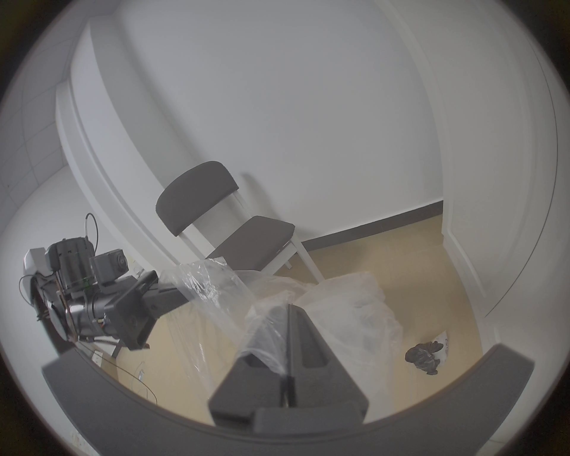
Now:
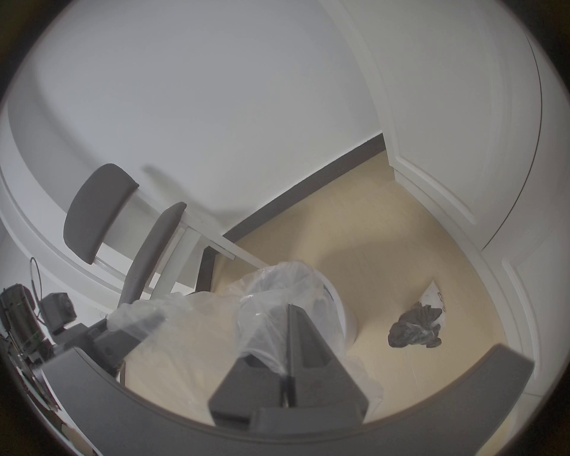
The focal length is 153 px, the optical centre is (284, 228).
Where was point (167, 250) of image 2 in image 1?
[275, 255]
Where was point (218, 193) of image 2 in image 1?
[298, 213]
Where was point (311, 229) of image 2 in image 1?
[366, 265]
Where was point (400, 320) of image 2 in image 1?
[415, 346]
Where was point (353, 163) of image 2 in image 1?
[412, 219]
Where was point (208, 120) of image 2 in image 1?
[311, 156]
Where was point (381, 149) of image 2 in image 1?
[438, 213]
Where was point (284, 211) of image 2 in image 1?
[345, 242]
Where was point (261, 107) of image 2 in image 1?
[356, 160]
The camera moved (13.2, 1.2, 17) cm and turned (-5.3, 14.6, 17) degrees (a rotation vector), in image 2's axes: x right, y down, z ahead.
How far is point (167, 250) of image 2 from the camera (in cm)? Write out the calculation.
Same point in image 1: (275, 255)
Lens distortion: too large to triangulate
Depth by eye ~ 28.8 cm
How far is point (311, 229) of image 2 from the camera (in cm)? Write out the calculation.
Same point in image 1: (366, 265)
Lens distortion: too large to triangulate
Depth by eye ~ 63.5 cm
